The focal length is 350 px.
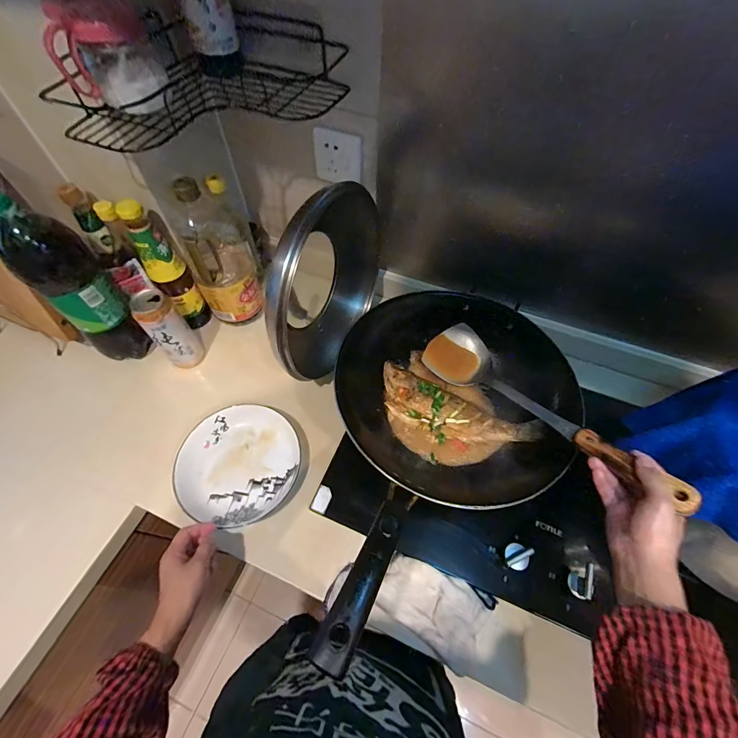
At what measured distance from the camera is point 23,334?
720mm

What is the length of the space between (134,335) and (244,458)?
0.342 meters

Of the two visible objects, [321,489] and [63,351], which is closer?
[321,489]

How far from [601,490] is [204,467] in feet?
1.896

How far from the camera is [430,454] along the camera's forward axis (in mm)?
535

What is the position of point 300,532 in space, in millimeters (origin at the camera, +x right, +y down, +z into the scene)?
(-106, 255, 545)

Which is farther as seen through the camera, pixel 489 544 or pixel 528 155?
pixel 528 155

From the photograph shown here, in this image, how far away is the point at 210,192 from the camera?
63.4 cm

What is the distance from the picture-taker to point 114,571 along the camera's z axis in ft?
2.007

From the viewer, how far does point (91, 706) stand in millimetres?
326

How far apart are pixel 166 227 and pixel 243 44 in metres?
0.295

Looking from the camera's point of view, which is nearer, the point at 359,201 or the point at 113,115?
the point at 113,115

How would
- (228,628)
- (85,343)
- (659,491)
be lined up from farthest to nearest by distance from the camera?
(228,628) > (85,343) > (659,491)

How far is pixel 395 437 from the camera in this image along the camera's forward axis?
1.797 feet

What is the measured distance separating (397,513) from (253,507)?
0.925ft

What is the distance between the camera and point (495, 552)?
534 mm

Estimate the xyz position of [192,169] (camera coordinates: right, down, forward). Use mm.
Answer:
(-298, -335, 589)

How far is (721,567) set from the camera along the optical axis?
0.426 metres

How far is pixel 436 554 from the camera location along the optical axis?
21.12 inches

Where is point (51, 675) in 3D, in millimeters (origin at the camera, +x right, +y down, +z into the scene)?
(-487, 471, 538)

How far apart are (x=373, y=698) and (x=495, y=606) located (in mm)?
213

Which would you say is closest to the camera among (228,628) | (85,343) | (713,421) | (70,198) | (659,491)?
(659,491)

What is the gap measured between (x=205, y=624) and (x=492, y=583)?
1.036 m
